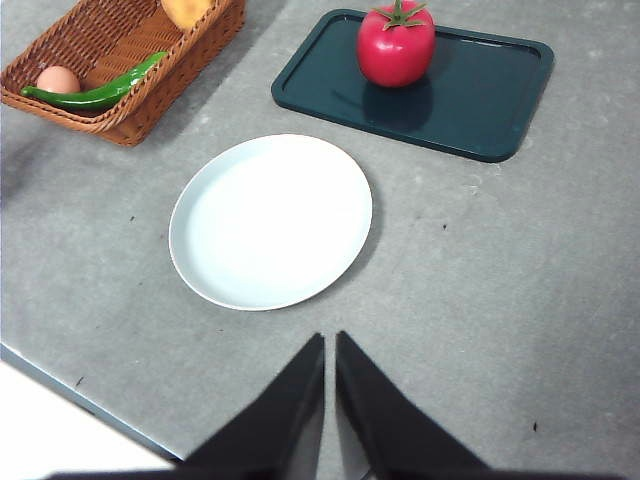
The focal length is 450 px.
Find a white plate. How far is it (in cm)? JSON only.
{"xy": [272, 219], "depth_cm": 41.5}
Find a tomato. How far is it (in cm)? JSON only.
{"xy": [396, 34], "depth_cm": 42.7}
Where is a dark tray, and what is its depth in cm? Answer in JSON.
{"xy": [470, 109], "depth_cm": 44.4}
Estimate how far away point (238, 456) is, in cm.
6.9
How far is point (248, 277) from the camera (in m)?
0.39
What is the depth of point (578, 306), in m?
0.34
